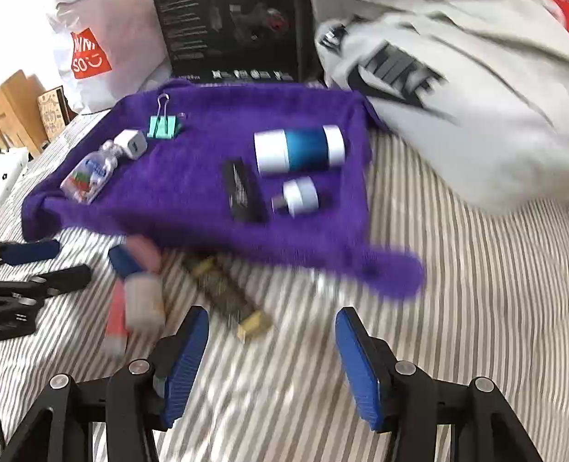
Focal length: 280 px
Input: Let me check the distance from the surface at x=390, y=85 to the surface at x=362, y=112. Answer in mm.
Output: 41 millimetres
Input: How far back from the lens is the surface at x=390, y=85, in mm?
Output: 236 millimetres
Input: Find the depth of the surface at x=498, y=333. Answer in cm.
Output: 15.7 centimetres
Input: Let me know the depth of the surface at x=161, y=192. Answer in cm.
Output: 25.2 centimetres
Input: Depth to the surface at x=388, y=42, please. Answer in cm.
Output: 22.1 centimetres
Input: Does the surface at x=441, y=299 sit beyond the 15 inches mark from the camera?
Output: No
